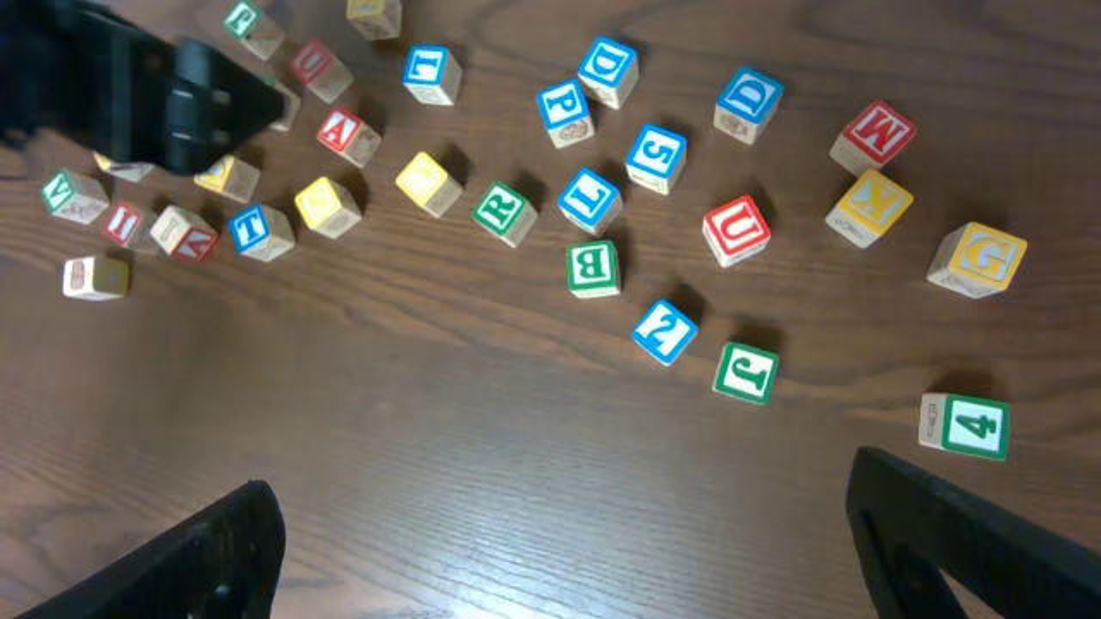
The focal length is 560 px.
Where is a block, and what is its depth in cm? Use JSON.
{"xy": [976, 260], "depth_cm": 30.2}
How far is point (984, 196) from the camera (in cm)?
33.3
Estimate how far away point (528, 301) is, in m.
0.390
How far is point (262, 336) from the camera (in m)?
0.437
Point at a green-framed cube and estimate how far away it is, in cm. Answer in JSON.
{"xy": [747, 370], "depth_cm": 32.2}
